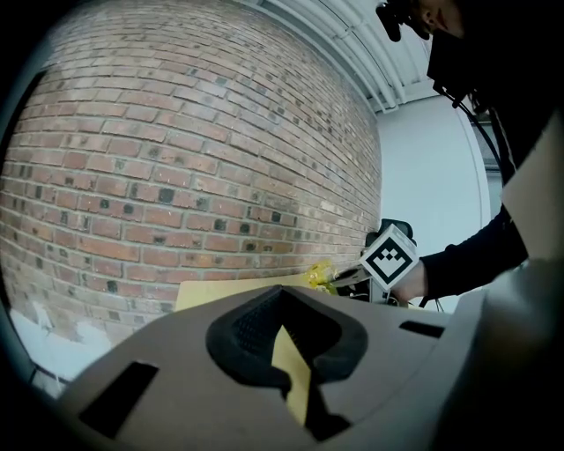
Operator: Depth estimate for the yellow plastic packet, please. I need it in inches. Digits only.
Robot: 10.5
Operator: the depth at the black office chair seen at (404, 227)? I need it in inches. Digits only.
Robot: 38.0
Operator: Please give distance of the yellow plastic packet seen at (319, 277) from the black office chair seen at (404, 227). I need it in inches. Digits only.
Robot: 50.2
